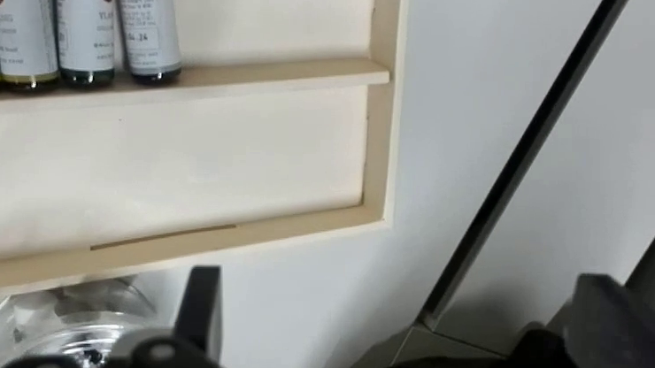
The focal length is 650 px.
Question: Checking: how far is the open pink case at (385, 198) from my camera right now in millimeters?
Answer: I don't see an open pink case.

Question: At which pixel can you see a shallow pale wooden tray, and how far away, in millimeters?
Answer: (133, 171), 323 millimetres

